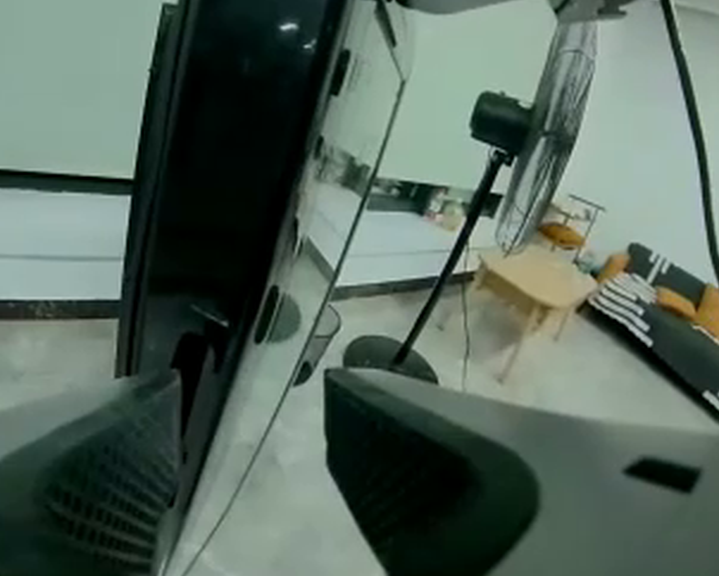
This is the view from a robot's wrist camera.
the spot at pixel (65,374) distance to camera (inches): 36.8
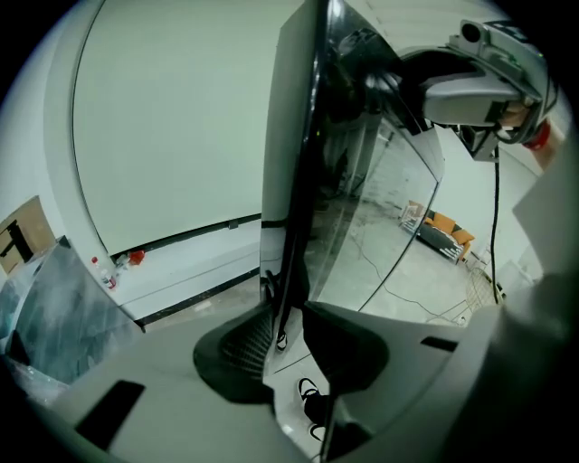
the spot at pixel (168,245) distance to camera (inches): 31.3
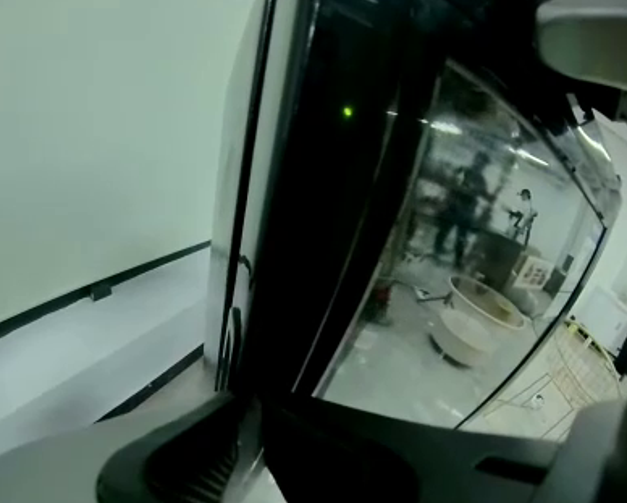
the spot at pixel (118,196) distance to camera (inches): 22.5
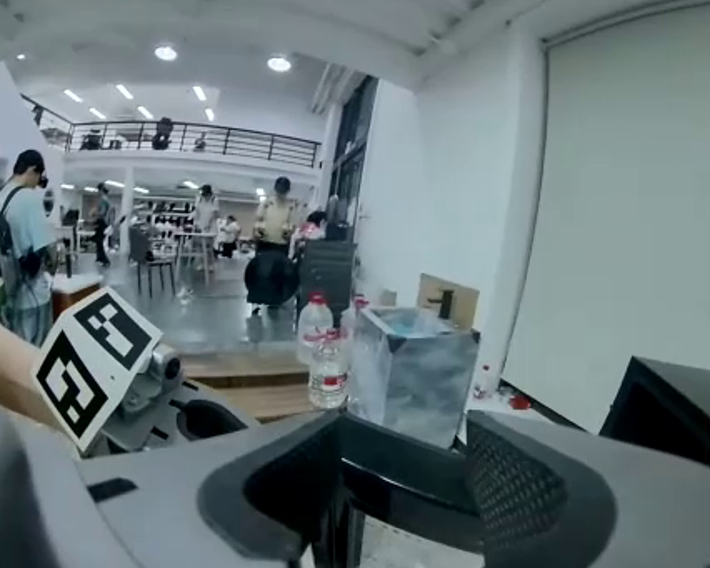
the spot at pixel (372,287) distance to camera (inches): 98.9
